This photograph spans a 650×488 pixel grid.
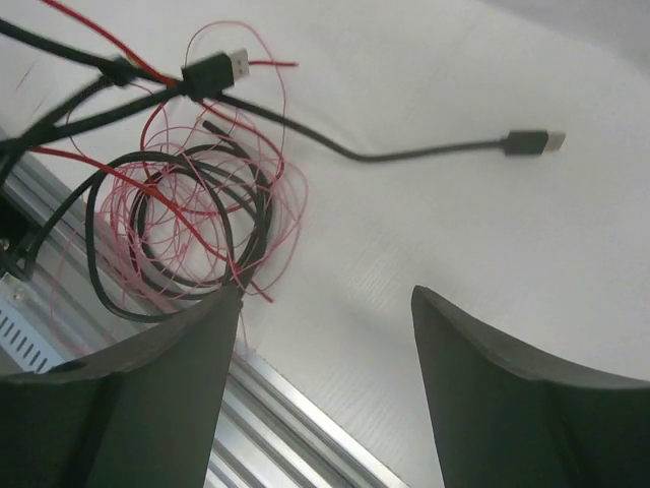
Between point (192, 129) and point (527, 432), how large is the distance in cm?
38.7

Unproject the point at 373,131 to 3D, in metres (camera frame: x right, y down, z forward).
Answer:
(0.041, -0.103, 0.346)

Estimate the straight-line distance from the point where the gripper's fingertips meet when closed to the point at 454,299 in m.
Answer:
0.197

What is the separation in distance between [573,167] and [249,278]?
0.279 metres

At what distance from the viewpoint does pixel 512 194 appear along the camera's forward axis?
1.037ft

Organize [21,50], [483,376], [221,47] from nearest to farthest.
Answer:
1. [483,376]
2. [221,47]
3. [21,50]

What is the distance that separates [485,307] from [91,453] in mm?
297

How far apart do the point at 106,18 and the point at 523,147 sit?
0.444 metres

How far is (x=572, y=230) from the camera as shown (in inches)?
11.95

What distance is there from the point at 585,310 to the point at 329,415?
215 millimetres

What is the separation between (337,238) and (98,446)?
0.287 meters

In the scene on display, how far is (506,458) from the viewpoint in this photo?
0.236 ft

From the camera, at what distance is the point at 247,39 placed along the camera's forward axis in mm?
384

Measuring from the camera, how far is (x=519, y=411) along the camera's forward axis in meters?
0.066

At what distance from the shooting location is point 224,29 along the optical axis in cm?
39.0

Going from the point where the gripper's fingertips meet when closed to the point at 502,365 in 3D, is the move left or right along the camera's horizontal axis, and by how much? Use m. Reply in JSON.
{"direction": "right", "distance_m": 0.035}

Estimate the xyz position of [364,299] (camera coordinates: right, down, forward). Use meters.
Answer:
(0.032, 0.042, 0.330)

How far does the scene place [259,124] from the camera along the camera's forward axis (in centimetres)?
37.0

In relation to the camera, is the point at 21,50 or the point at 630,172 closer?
the point at 630,172

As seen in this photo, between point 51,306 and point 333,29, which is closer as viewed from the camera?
point 333,29

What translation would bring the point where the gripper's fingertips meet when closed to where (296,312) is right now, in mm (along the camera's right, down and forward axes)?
(-25, 37, 192)

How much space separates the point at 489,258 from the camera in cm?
31.4

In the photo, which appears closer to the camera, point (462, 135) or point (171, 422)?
point (171, 422)

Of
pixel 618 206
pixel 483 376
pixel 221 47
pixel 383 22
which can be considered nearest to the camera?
pixel 483 376

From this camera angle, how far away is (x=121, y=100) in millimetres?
407

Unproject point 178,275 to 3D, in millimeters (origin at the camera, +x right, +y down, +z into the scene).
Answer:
(-137, 24, 367)

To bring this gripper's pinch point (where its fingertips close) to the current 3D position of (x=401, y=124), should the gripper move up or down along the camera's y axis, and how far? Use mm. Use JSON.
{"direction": "up", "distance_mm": 125}
